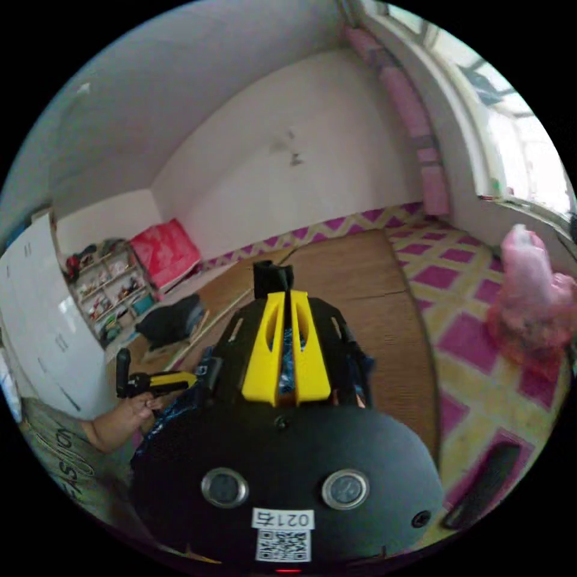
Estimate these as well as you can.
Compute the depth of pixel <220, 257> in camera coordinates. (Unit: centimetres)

Depth: 312 centimetres.

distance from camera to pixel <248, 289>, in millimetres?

The depth is 1413 millimetres.

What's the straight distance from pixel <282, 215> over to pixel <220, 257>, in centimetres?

Approximately 156 centimetres.

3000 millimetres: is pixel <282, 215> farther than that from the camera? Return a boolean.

false

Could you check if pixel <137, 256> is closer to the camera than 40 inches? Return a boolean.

false

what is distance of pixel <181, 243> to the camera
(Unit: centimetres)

Close to 312 centimetres.

